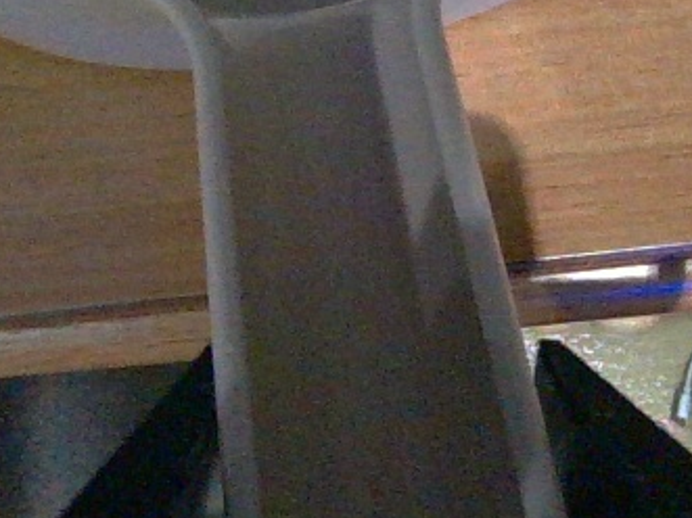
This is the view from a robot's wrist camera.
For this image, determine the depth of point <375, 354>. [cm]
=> About 9.5 cm
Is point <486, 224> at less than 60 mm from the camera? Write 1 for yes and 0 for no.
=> 0
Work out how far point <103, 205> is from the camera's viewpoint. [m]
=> About 0.166 m
